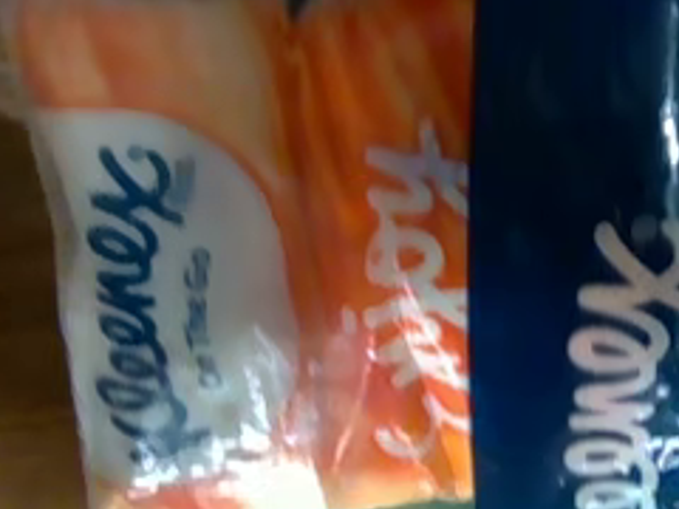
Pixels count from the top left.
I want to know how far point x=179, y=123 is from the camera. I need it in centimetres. 8.3
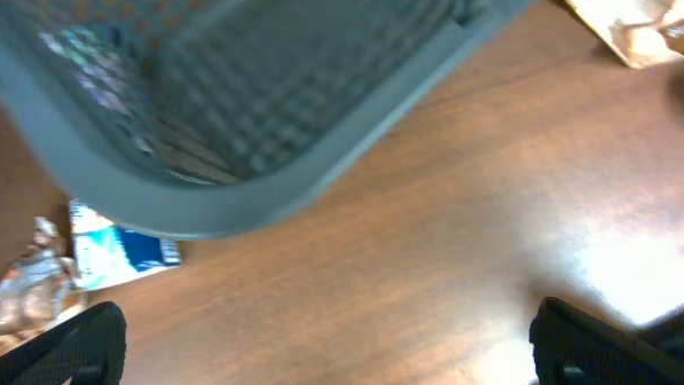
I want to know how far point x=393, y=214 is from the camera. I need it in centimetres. 41.7
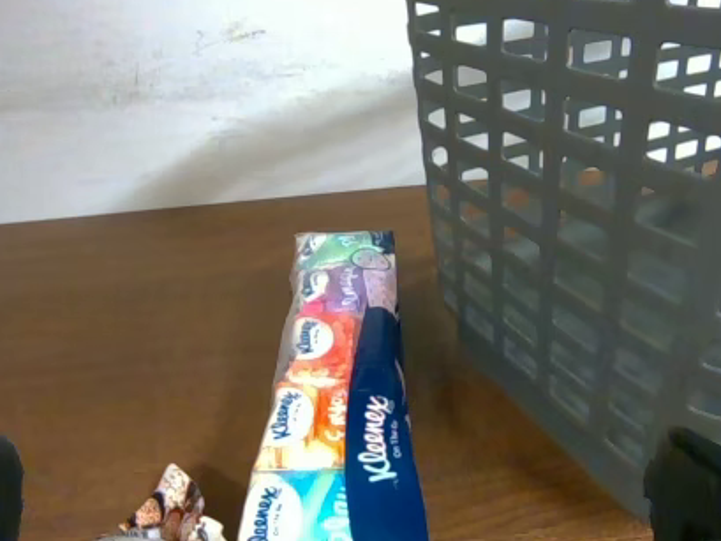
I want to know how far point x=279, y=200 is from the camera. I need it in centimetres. 62.6
